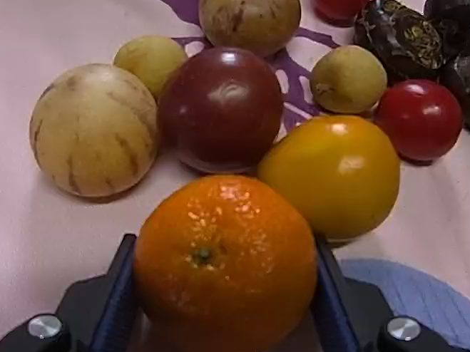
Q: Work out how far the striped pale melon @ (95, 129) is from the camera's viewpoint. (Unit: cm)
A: 11.8 centimeters
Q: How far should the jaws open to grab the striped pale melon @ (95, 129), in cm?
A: 3.9 centimeters
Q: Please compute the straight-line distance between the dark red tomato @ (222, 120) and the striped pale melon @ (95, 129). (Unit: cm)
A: 3.6 centimeters
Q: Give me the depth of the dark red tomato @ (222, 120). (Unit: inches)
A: 4.9 inches
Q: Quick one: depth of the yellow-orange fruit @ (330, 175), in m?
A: 0.116 meters
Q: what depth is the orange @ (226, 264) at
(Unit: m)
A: 0.088 meters
